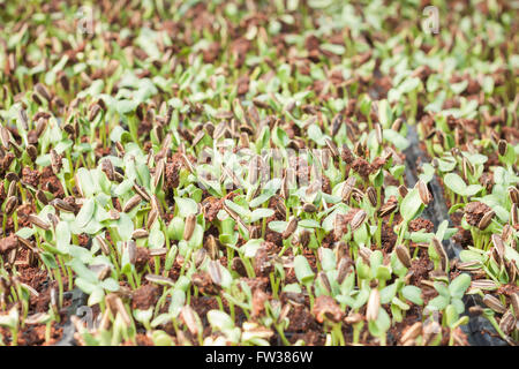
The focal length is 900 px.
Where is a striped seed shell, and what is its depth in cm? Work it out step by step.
Location: (441, 253)
Endpoints: (434, 238), (445, 269)
Size in the image = √((445 − 434)² + (269 − 238)²) = 33 px
True size ≈ 1.4 cm
Depth = focal length × true size / size in the image = 900 × 1.4 / 33 = 38.2 cm
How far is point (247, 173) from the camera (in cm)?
42.3
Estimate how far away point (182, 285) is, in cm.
36.7
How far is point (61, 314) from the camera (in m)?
0.38
